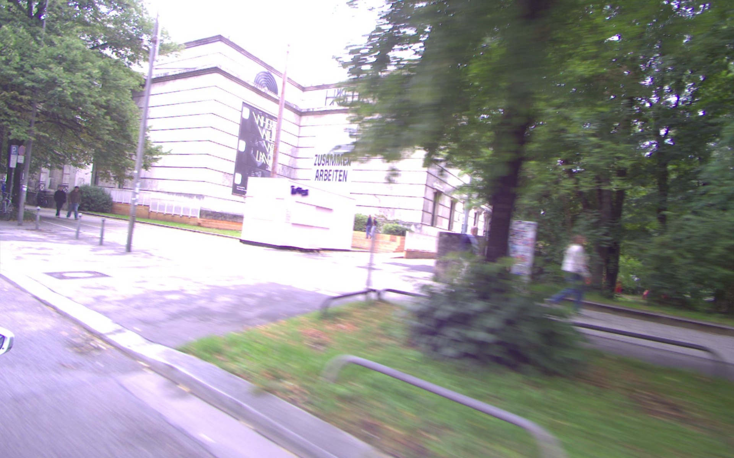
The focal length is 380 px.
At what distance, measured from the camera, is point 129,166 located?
19.9 m

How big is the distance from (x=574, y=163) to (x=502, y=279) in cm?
263

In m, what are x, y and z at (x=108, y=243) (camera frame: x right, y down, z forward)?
(-8.39, 0.13, 12.17)

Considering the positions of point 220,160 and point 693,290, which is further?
point 220,160

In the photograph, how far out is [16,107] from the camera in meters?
15.0

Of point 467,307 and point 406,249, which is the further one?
point 406,249

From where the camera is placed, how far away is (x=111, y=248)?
1104cm

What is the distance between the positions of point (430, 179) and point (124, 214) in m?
25.7

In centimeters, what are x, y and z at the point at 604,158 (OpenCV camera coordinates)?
(295, -96, 470)

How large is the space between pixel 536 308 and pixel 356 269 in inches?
332

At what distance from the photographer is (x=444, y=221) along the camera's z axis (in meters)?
37.7

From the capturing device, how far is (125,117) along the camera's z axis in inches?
733

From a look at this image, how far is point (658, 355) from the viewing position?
5888 mm

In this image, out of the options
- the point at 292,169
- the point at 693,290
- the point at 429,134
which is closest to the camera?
the point at 429,134

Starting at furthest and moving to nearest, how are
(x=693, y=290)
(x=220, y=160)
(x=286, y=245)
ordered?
(x=220, y=160) > (x=286, y=245) > (x=693, y=290)

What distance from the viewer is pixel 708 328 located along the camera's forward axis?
8300mm

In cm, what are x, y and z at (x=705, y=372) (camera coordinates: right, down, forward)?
(443, 169, 497)

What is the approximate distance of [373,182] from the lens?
35024 mm

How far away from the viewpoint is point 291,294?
7.46m

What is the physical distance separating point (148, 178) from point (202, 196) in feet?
27.9

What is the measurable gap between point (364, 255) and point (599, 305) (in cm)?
1182

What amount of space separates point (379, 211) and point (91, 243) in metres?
25.0

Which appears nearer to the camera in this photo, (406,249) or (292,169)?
(406,249)
